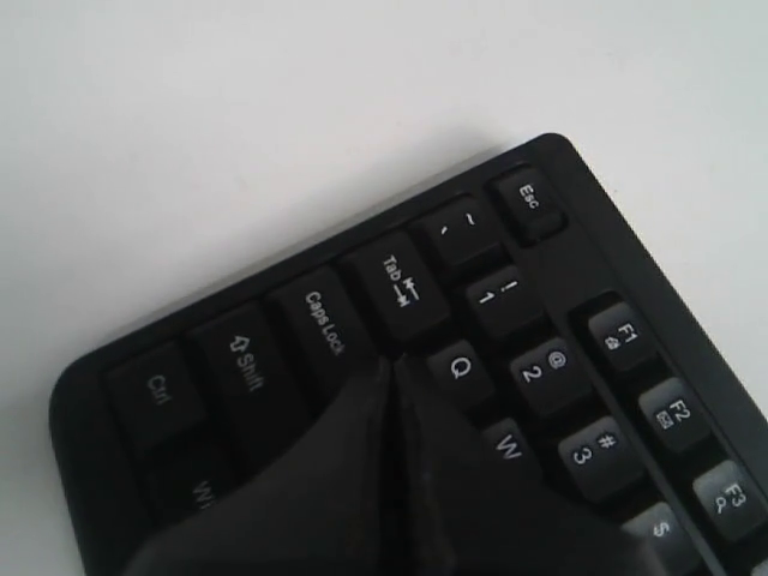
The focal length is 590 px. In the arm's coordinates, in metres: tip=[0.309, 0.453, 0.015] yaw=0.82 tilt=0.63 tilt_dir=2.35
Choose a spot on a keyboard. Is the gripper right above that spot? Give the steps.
Keyboard: pixel (508, 276)
Spot straight below the gripper: (384, 429)
Error right in the image ≈ 0.027 m
Error up in the image ≈ 0.034 m
Image right, in the arm's axes = (cos(yaw), sin(yaw)) = (cos(0.82), sin(0.82)) = (0.682, 0.731)
Image up, in the arm's axes = (-sin(yaw), cos(yaw)) = (-0.731, 0.682)
Move = error right * image right + error up * image up = 0.027 * (0.682, 0.731) + 0.034 * (-0.731, 0.682) = (-0.006, 0.043) m
Goal = tip + move = (0.309, 0.453) + (-0.006, 0.043) = (0.303, 0.496) m
Distance to move = sqrt((-0.006)^2 + 0.043^2) = 0.043 m
Lined up (within 0.02 m)? 0.043 >= 0.02, so no
